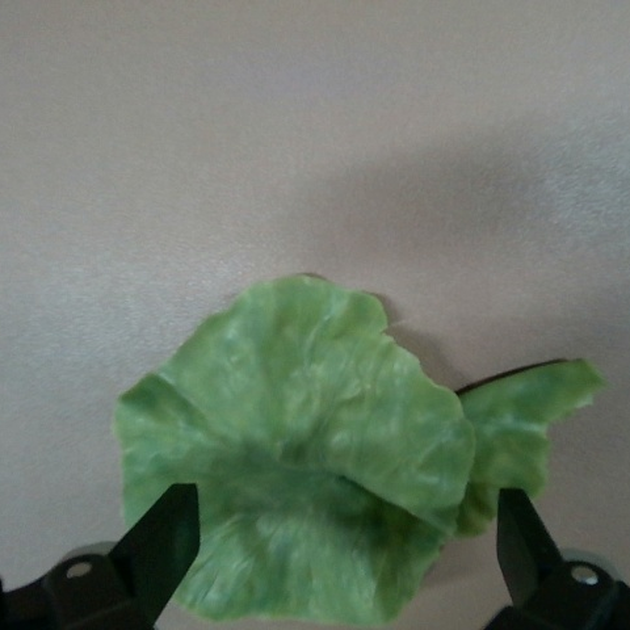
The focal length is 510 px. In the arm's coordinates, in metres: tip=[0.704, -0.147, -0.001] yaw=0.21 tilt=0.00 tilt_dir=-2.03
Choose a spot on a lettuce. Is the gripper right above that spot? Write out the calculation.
Lettuce: at (313, 460)
Going straight down, the gripper lands at: (348, 513)
Error right in the image: about -0.010 m
Error up in the image: about 0.021 m
Image right, in the arm's axes = (cos(yaw), sin(yaw)) = (cos(0.21), sin(0.21)) = (0.978, 0.208)
Image up, in the arm's axes = (-sin(yaw), cos(yaw)) = (-0.208, 0.978)
Move = error right * image right + error up * image up = -0.010 * (0.978, 0.208) + 0.021 * (-0.208, 0.978) = (-0.014, 0.018) m
Goal = tip + move = (0.704, -0.147) + (-0.014, 0.018) = (0.690, -0.129) m
Length of the move = sqrt((-0.014)^2 + 0.018^2) = 0.023 m
Lined up (within 0.02 m)? 0.023 >= 0.02, so no
